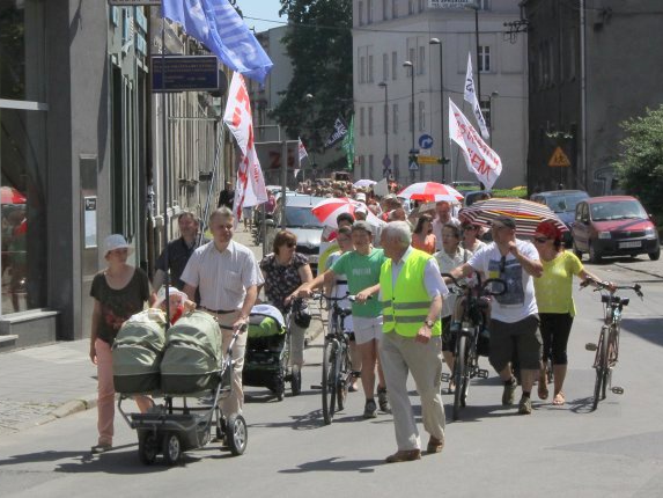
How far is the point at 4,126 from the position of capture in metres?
17.1

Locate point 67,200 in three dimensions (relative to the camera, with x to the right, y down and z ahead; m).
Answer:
(-3.33, -0.61, 17.88)

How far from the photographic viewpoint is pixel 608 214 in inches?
1438

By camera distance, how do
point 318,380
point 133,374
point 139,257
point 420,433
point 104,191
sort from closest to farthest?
1. point 133,374
2. point 420,433
3. point 318,380
4. point 104,191
5. point 139,257

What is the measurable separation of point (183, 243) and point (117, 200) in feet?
22.3

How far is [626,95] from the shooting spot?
53891 mm

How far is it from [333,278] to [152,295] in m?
1.94

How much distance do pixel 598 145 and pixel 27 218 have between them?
39.4 m

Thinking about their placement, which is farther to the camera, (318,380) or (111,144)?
(111,144)

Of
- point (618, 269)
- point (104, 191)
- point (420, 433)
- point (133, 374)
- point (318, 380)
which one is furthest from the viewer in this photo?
point (618, 269)

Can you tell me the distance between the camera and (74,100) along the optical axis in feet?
58.9

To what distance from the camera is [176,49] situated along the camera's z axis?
3625 cm

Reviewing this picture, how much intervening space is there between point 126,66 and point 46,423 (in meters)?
11.7

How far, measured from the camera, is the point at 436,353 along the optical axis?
406 inches

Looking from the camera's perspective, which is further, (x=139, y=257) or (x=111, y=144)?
(x=139, y=257)

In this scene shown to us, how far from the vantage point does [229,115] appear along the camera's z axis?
18.6m

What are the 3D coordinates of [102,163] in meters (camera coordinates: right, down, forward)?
(-3.07, -1.14, 18.99)

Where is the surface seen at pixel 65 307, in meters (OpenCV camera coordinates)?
(-3.37, 0.74, 17.93)

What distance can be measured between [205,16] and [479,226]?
462 cm

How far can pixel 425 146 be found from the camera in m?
59.6

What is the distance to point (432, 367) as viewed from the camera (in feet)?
33.7

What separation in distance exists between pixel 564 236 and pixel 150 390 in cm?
514

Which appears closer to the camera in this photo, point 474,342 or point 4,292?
point 474,342
